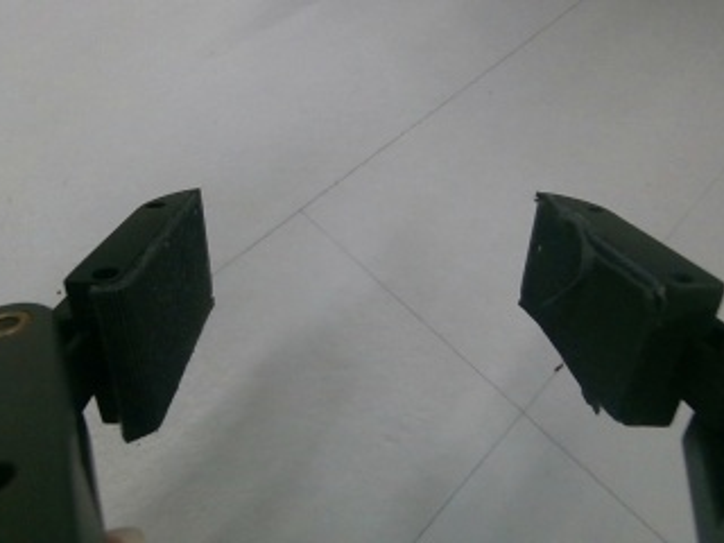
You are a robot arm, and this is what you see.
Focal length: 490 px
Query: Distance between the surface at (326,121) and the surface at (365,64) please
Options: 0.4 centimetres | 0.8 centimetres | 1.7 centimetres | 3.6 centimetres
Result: 3.6 centimetres
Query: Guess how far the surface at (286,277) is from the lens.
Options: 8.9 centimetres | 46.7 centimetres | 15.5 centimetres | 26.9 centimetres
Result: 15.5 centimetres
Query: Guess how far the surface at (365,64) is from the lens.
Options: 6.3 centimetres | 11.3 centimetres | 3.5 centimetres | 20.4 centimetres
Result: 20.4 centimetres
